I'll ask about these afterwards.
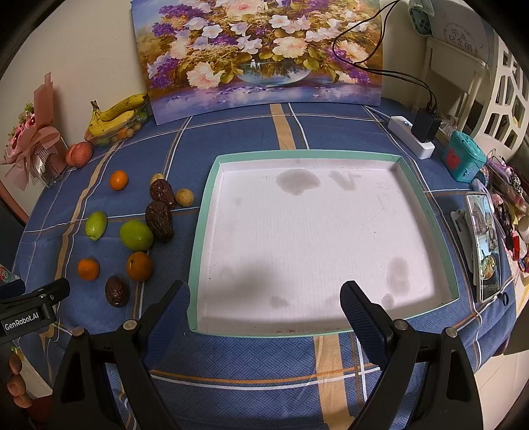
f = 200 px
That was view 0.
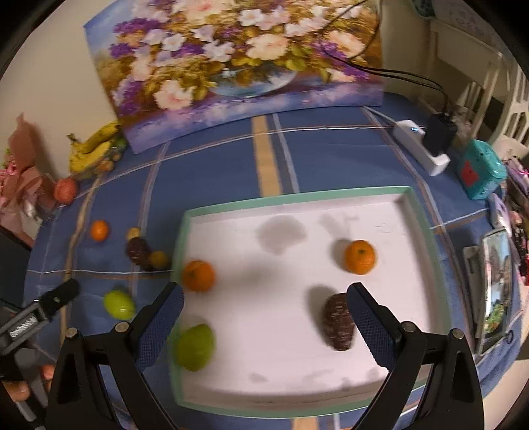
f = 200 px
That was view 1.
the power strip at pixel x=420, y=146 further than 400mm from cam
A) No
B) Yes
A) No
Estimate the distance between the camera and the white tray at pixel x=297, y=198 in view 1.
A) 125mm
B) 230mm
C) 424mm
B) 230mm
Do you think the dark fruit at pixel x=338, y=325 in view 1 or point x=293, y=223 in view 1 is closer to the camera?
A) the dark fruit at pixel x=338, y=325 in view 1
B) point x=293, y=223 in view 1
A) the dark fruit at pixel x=338, y=325 in view 1
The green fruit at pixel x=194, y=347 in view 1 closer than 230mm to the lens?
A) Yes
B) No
A) Yes
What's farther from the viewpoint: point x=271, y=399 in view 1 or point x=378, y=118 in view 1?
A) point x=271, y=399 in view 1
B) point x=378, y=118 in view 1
B) point x=378, y=118 in view 1
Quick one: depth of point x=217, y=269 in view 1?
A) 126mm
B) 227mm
B) 227mm
